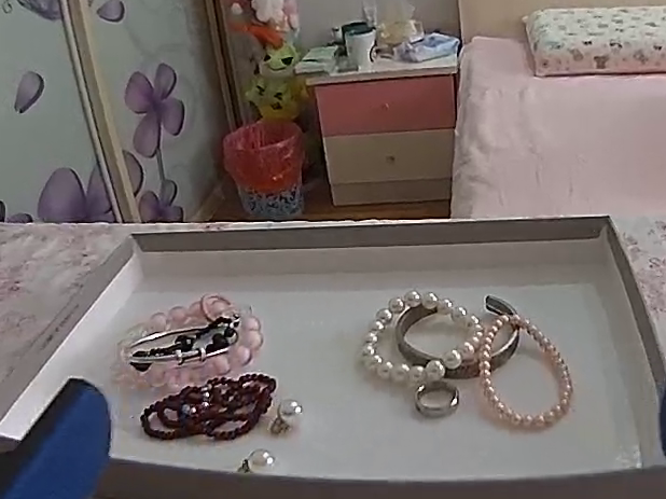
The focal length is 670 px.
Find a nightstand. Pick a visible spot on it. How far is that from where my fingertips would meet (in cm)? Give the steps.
Where the fingertips would meet: at (392, 373), depth ≈ 12.9 cm
Nightstand: at (385, 120), depth ≈ 207.4 cm
Ahead = object depth - fingertip depth = 207.4 - 12.9 = 194.5 cm
Right of the fingertips ≈ -0.5 cm
Down from the fingertips ≈ -25.4 cm
Straight-line distance = √(ahead² + right² + down²) = √(194.5² + (-0.5)² + (-25.4)²) = 196.2 cm
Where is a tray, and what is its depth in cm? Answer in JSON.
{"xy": [361, 460], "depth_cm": 28.6}
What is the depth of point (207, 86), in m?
2.27
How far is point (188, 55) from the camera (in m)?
2.13
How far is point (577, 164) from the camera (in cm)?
129.1
